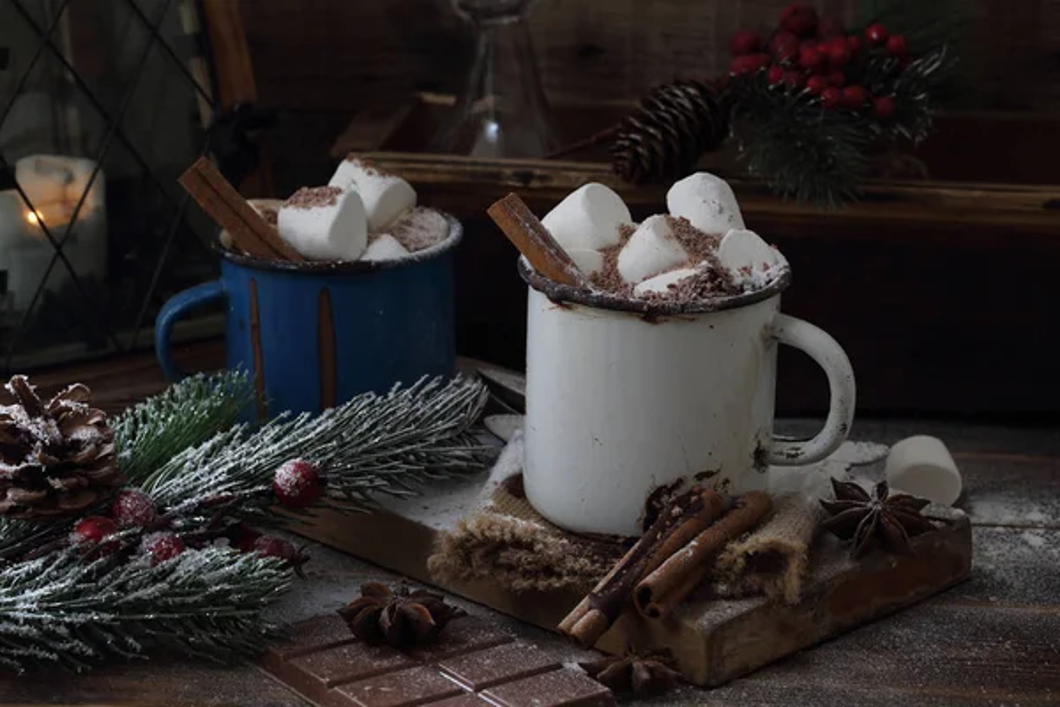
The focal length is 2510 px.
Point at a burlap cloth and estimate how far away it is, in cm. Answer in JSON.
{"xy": [587, 561], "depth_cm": 83.3}
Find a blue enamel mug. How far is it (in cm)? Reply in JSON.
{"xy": [329, 324], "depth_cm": 92.7}
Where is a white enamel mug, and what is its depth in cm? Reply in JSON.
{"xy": [661, 398], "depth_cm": 82.7}
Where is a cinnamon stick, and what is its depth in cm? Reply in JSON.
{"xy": [642, 562], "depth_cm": 81.6}
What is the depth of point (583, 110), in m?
1.196
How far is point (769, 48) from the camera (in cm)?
103.7
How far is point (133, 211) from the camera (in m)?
1.054
